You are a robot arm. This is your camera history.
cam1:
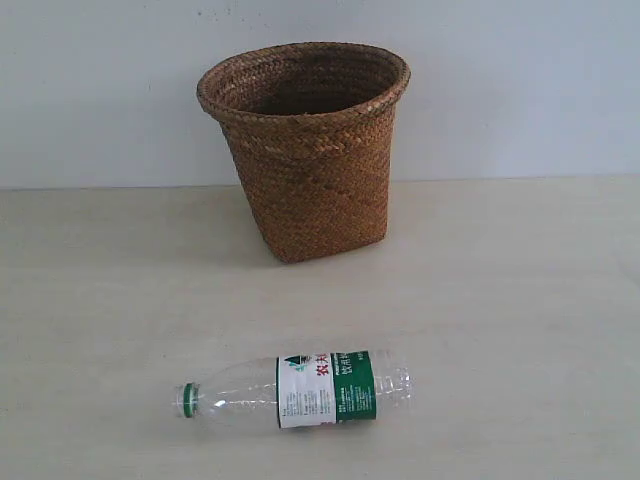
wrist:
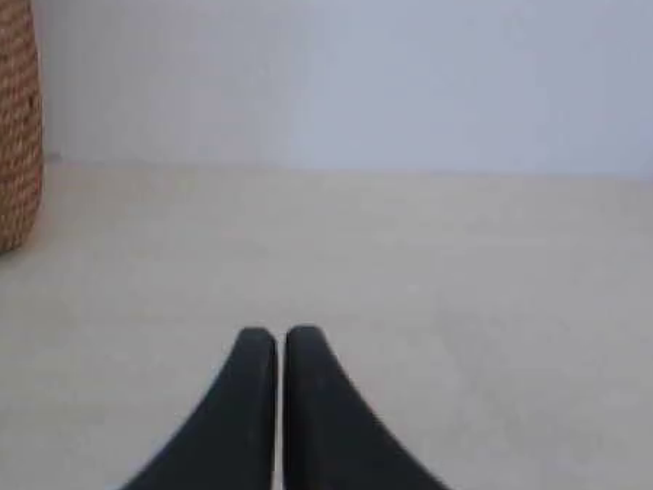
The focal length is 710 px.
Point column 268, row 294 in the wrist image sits 0.510 m from the camera.
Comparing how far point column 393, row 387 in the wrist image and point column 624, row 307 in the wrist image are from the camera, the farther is point column 624, row 307 in the wrist image.
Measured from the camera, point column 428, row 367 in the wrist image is 0.456 m away.
